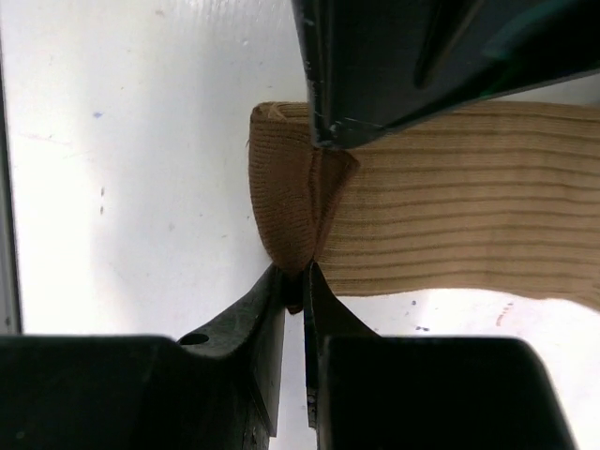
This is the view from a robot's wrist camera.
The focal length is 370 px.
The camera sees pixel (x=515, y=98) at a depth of 13.3 centimeters.
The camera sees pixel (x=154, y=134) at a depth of 13.4 centimeters.
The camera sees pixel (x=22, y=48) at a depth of 12.2 centimeters.
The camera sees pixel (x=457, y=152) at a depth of 13.7 centimeters.
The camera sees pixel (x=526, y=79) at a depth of 6.7 centimeters.
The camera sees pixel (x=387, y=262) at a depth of 15.1 centimeters.
